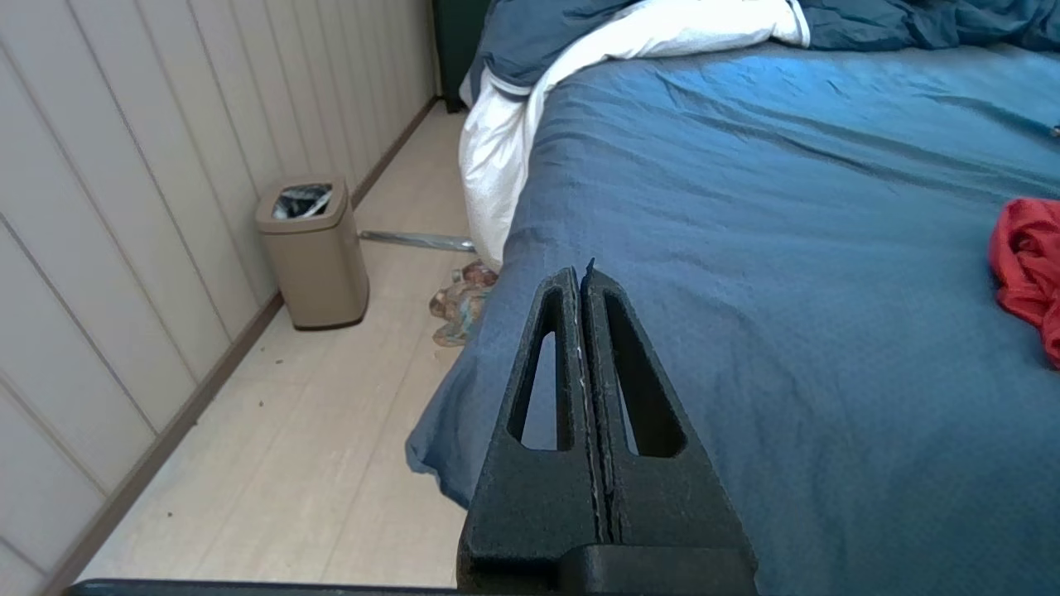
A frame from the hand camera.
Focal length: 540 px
Question: How long is it, the bin?
Options: 29.5 centimeters | 76.5 centimeters | 47.5 centimeters | 18.3 centimeters
Answer: 29.5 centimeters

Question: Estimate the bin's real width, not how big it looks in the image.
Options: 10.6 centimeters | 15.7 centimeters
Answer: 15.7 centimeters

Question: If you measured from the camera, would the bin or the red garment be closer?
Options: the bin | the red garment
Answer: the red garment

